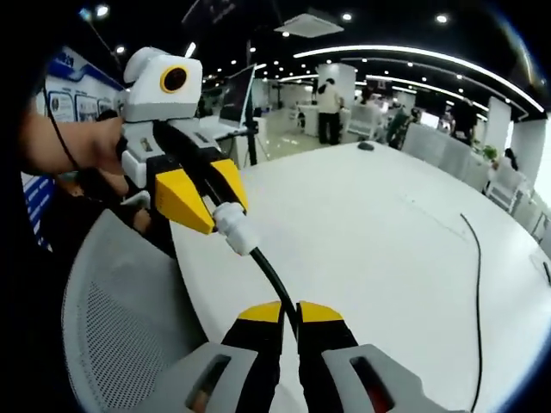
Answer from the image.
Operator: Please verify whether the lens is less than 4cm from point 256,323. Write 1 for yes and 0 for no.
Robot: 0
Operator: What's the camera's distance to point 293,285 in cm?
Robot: Estimated at 26.6cm.
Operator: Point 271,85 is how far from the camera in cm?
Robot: About 470.6cm from the camera.
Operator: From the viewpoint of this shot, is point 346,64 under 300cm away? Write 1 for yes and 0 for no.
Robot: 0
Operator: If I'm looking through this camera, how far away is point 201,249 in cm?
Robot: 32.7cm or so.
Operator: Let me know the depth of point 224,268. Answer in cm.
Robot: Maybe 29.4cm.
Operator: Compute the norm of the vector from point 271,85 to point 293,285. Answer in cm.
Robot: About 610.7cm apart.
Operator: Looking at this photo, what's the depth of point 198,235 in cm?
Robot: About 36.1cm from the camera.
